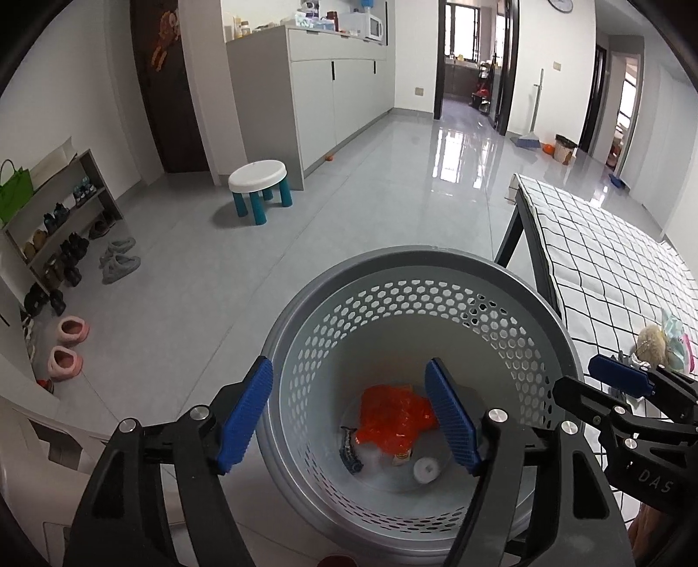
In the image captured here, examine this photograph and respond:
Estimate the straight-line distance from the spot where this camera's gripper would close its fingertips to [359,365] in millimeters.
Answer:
209

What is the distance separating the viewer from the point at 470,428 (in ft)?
0.22

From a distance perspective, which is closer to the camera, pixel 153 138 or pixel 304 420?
pixel 304 420

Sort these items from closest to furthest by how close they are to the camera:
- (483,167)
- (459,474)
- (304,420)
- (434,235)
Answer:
(304,420), (459,474), (434,235), (483,167)

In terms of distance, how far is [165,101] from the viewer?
3.963ft

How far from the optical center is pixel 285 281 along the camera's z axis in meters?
0.87

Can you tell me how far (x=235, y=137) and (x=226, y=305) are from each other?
921mm

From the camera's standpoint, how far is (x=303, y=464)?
16.0cm

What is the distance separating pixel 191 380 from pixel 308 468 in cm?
64.4

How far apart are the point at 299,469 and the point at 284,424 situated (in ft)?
0.12

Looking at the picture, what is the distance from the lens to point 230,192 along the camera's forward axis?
1311mm

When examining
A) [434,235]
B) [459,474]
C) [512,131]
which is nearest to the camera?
[459,474]

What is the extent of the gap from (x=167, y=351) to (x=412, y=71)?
313.7 cm

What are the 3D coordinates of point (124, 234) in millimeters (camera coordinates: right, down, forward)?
(-1370, -351, 1174)

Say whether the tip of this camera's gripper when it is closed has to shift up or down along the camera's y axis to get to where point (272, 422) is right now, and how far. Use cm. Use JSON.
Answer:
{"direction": "down", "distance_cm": 4.9}

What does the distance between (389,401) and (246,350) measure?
1.685 feet

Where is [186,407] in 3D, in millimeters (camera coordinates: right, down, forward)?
(-449, 317, 584)

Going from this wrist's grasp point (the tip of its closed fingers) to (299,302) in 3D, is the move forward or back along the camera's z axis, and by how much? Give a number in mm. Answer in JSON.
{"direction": "forward", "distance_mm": 80}

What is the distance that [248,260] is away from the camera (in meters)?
0.94

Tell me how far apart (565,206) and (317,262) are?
30.18 inches

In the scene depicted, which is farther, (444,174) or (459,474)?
(444,174)

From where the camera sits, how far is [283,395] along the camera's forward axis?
18.6cm

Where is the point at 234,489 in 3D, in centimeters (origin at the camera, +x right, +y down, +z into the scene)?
(-26.8, 46.1, 45.7)

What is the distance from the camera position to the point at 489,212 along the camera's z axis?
3.816 feet

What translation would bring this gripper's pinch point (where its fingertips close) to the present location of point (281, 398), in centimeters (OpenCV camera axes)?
(-5.0, 4.4, 5.1)

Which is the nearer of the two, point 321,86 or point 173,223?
point 321,86

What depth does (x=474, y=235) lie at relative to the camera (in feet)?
3.39
